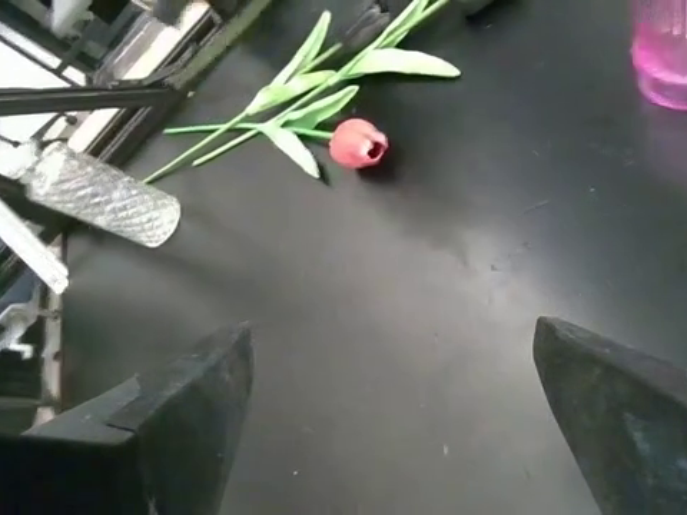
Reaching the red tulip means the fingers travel 1 cm to the left, 2 cm up and 22 cm forward.
